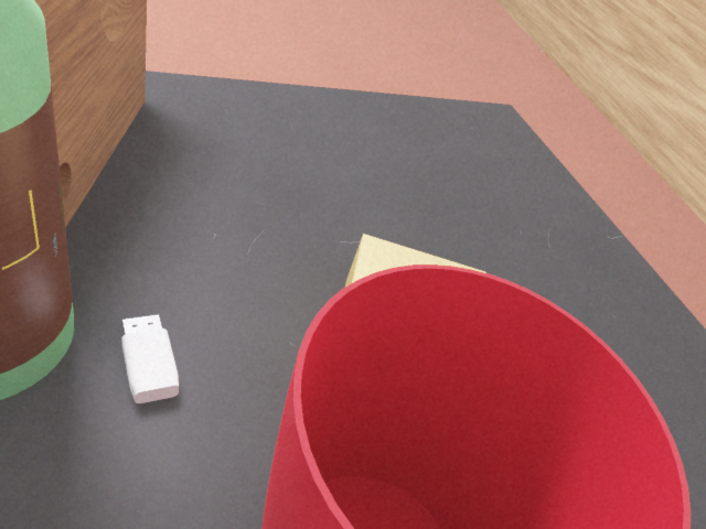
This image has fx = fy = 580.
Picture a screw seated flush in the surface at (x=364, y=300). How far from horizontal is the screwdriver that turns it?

About 2°.

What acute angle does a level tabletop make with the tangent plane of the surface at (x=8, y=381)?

About 90°.

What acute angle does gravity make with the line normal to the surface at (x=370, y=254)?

About 0°.

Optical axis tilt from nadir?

About 48°.

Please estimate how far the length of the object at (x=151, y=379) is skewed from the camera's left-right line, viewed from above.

About 66°.

